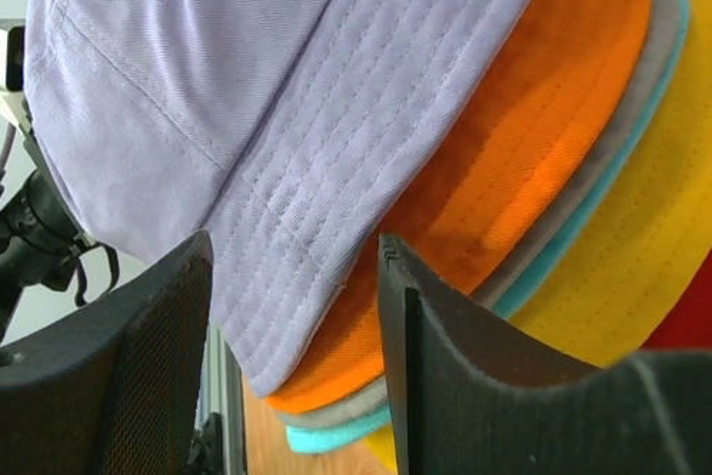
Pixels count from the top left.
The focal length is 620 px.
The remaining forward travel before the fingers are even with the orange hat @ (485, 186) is 1.0 cm.
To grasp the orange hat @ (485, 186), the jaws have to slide right.
